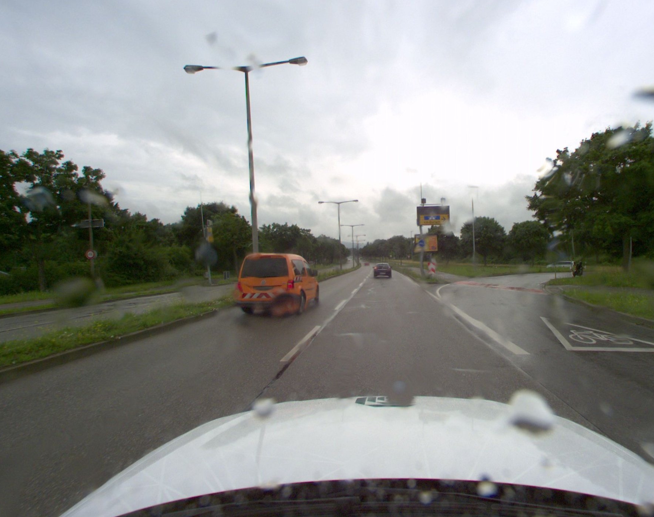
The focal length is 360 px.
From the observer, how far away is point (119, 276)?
41.3m

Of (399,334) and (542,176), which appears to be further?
(542,176)

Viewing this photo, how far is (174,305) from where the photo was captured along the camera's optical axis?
1100cm

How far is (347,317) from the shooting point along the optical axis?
10.0 metres

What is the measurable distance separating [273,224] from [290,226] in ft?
12.3

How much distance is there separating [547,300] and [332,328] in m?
9.91

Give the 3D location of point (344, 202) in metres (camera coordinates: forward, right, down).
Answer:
(51.43, 2.76, -7.85)

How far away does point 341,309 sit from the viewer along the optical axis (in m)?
11.4

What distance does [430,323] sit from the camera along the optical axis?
8.54 meters

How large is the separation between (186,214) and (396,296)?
53.8 meters

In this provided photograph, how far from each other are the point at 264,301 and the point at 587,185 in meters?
26.1

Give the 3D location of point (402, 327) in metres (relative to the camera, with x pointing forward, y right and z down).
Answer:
(8.08, 1.78, 1.55)

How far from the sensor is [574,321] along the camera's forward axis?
8403 millimetres

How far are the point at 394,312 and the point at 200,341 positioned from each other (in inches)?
212

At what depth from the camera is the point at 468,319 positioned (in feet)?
29.0

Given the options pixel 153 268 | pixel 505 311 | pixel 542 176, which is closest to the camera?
pixel 505 311

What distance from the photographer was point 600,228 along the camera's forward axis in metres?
23.7

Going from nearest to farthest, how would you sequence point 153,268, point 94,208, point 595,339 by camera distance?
point 595,339, point 94,208, point 153,268

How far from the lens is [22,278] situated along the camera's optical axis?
34432mm

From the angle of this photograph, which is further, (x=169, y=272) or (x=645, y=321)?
(x=169, y=272)

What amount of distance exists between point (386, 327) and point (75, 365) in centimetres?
560

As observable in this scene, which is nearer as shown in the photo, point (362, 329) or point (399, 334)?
point (399, 334)

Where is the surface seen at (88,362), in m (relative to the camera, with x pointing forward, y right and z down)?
(6.42, -3.74, 1.65)
